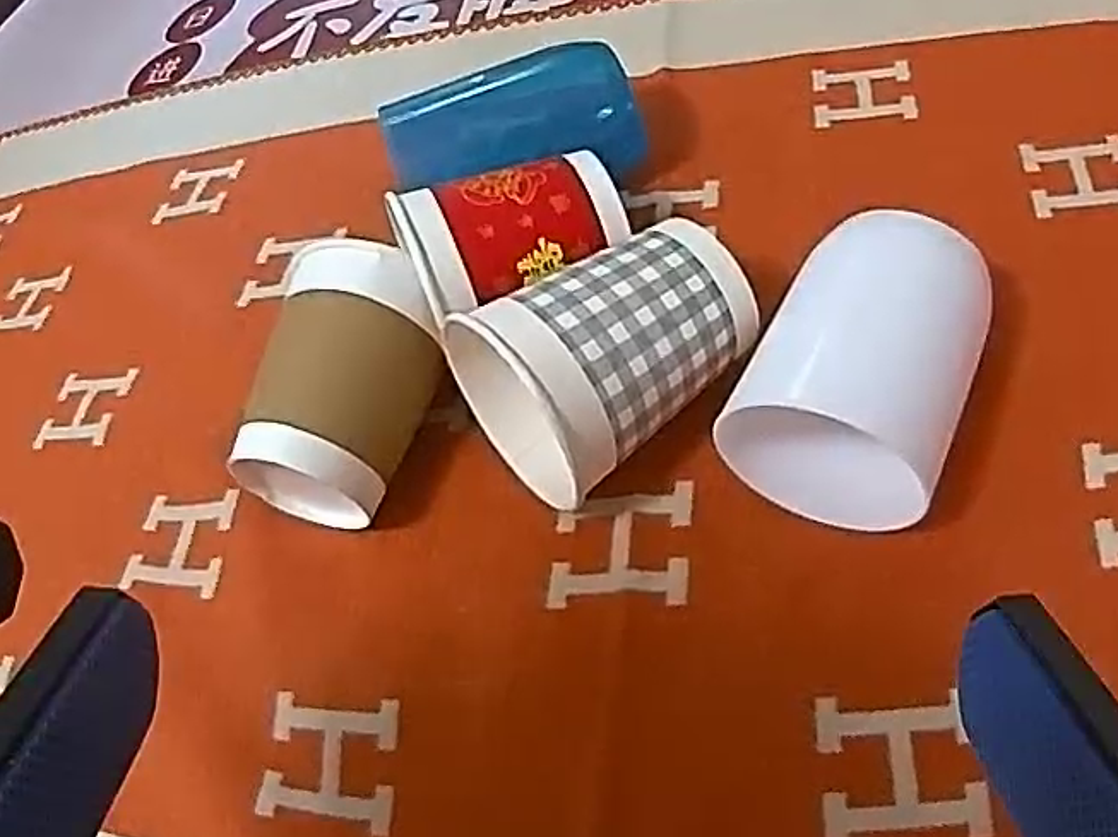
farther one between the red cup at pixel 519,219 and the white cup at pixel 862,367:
red cup
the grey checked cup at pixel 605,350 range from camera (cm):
32
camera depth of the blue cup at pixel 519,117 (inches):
17
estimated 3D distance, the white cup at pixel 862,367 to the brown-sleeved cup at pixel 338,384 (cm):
17
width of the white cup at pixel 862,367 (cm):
6
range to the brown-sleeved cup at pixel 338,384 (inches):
14
